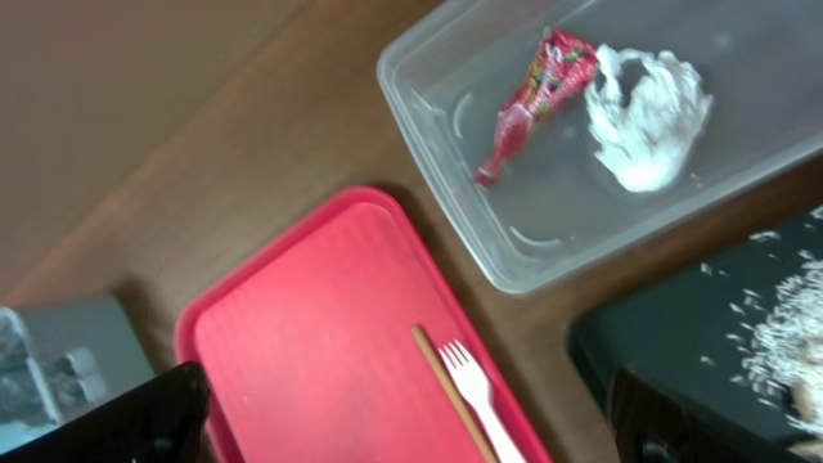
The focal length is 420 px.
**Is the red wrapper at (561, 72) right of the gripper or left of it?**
right

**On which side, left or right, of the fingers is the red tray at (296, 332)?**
left

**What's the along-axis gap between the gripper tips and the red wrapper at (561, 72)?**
27.6 centimeters

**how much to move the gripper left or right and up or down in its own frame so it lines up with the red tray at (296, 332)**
left by 11.3 centimeters and down by 19.4 centimeters

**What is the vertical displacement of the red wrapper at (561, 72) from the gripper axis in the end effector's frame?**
up by 4.9 centimeters

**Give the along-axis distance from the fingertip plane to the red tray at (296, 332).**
26.4 centimeters

